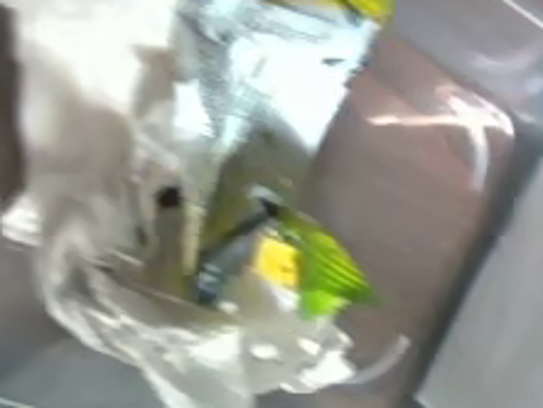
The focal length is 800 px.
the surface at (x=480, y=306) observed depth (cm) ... 25.7
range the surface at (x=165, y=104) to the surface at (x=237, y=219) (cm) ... 3.0
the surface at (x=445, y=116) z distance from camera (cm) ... 25.8
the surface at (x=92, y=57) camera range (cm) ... 18.5
